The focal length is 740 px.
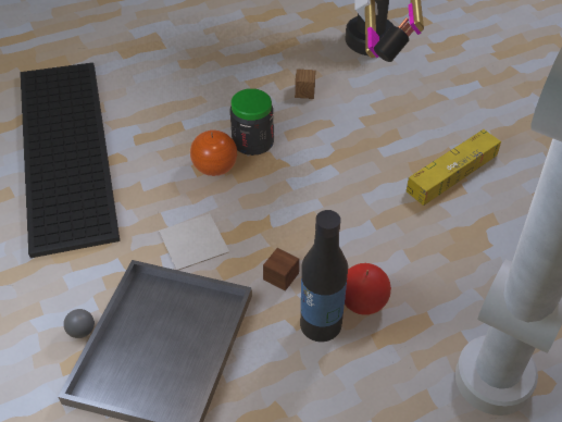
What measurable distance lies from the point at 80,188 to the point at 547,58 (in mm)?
935

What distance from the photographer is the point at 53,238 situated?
1.139 metres

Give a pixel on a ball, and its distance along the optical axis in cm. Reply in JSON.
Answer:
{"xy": [78, 323], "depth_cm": 101.8}

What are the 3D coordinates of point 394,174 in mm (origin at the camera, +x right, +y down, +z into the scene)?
(193, -62, 1249)

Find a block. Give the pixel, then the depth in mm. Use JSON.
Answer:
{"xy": [304, 84], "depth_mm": 1350}

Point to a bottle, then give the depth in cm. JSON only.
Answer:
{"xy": [324, 281], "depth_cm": 92.8}

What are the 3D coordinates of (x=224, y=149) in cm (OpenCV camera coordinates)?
(-9.0, -9.9, 120.0)

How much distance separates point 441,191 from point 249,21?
1.916ft

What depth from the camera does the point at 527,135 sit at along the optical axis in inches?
51.69

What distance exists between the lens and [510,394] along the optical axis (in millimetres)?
940

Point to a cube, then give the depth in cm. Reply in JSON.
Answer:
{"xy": [281, 269], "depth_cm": 107.1}

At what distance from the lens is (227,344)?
1.011 metres

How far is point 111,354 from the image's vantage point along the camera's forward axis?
3.361ft

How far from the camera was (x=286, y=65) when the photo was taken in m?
1.440

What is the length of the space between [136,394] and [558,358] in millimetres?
580

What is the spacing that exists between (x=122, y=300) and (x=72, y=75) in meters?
0.509

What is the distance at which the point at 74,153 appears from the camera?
4.122ft

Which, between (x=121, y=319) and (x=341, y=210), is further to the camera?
(x=341, y=210)

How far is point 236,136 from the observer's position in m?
1.253
